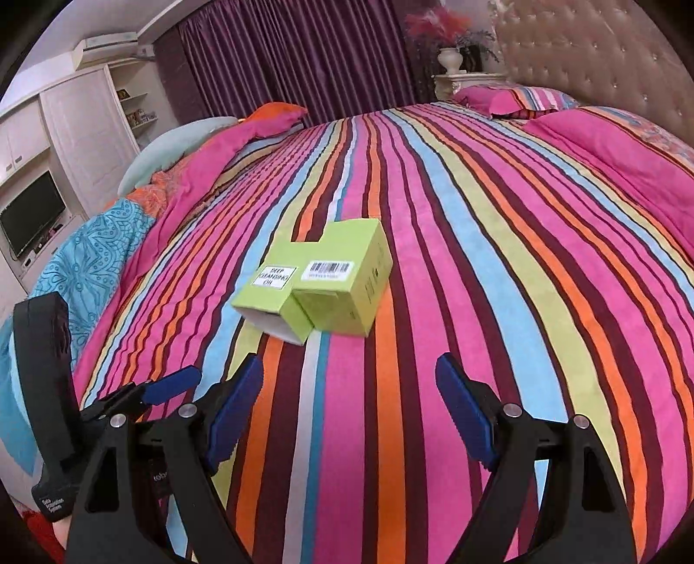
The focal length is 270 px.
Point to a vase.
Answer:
[451, 61]

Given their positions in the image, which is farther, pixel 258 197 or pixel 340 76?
pixel 340 76

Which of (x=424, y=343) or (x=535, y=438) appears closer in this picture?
(x=535, y=438)

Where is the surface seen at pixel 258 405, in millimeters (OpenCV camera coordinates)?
(-74, 94, 187)

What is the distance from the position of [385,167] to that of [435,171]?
3.95 inches

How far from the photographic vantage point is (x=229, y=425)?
73 mm

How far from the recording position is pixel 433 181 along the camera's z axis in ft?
1.210

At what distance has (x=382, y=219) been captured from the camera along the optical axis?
32.6 centimetres

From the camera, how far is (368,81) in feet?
6.262

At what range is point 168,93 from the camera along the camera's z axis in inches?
69.90

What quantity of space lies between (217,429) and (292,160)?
76.5 cm

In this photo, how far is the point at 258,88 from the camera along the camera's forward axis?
192.4cm

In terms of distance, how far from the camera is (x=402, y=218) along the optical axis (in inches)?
12.39

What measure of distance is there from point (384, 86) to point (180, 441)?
106.06 inches

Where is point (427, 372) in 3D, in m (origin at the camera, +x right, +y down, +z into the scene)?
(0.052, 0.059, 0.173)

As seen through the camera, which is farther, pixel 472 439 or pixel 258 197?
pixel 258 197

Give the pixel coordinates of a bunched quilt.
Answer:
(100, 243)

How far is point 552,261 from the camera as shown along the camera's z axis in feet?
0.670

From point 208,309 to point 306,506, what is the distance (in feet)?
0.819
